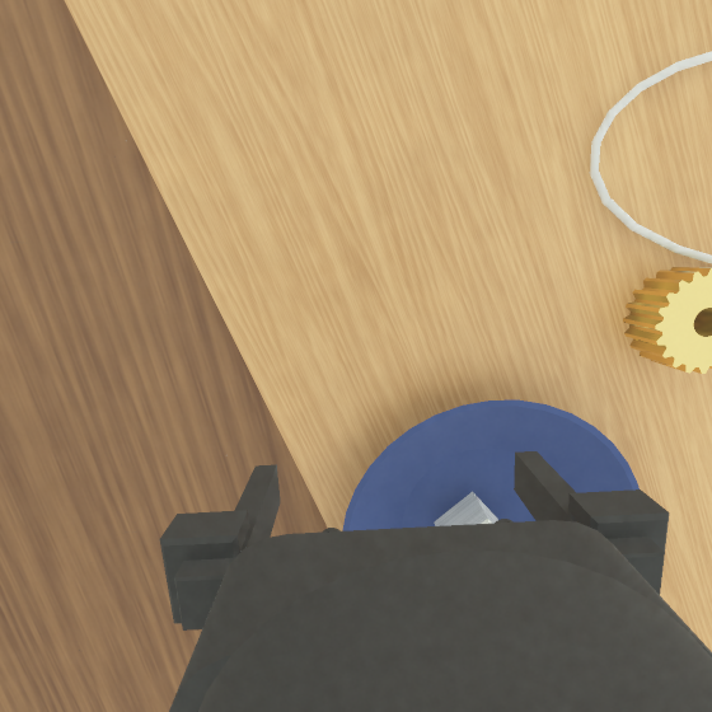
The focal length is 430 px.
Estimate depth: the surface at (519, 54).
7.3in
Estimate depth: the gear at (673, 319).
7.5in
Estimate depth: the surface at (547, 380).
8.6in
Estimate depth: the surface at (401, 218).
7.8in
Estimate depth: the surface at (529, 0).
7.2in
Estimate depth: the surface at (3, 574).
9.2in
